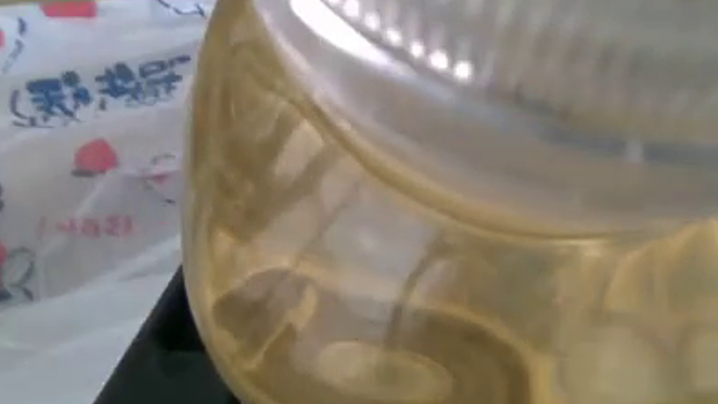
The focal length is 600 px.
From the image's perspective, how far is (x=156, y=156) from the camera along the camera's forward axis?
0.41 metres

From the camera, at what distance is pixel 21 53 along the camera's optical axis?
0.934 feet

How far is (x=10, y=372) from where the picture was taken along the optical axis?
0.29m

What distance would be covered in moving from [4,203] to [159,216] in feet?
0.29

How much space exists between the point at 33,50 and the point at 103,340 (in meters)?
0.15

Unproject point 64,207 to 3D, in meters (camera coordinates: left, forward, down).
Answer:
(0.179, 0.371, 0.003)

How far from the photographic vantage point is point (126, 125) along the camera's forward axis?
0.38 meters

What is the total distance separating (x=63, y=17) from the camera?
1.003ft

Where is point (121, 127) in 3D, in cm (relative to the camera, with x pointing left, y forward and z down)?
(14.9, 38.0, -4.7)

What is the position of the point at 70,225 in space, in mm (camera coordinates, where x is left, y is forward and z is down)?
(174, 367, 14)

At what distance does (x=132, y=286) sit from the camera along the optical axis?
0.36 metres

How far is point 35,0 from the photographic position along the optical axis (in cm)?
48.9

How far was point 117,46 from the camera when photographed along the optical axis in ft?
1.06

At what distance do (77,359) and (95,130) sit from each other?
0.14 metres

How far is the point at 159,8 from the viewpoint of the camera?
0.34 metres
